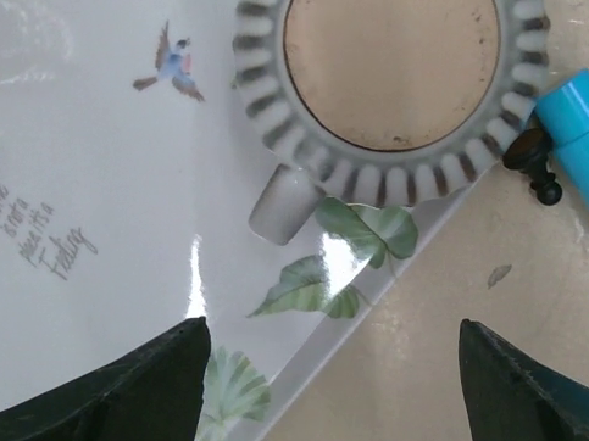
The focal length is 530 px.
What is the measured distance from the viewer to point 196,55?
0.23 m

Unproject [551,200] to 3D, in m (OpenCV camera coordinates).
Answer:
(0.111, -0.009, 0.213)

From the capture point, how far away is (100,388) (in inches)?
3.88

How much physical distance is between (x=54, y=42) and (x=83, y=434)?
0.20 meters

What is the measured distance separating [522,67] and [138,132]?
16.5 cm

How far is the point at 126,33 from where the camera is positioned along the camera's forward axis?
9.25 inches

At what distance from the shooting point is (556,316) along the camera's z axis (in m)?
0.23

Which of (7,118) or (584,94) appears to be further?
(7,118)

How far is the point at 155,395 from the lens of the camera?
11.1 cm

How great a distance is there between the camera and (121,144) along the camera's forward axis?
9.68 inches

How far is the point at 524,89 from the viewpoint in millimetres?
150

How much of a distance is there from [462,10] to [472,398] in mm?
103

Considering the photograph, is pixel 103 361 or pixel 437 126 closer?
pixel 437 126

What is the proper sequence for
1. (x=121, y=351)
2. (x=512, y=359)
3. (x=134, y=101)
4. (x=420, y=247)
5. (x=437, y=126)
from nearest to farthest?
(x=512, y=359) → (x=437, y=126) → (x=420, y=247) → (x=134, y=101) → (x=121, y=351)

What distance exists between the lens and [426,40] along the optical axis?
143mm

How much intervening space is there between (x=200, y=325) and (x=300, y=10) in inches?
3.55

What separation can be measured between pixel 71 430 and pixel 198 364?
0.200 feet

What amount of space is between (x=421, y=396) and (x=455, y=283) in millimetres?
63

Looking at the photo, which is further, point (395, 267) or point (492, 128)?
point (395, 267)

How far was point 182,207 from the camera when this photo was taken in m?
0.25

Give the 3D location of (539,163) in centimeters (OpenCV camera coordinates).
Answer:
(10.1, -2.3, 20.5)

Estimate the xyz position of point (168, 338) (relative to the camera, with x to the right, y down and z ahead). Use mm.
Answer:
(-30, 29, 130)

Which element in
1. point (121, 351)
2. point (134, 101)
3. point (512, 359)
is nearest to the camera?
point (512, 359)
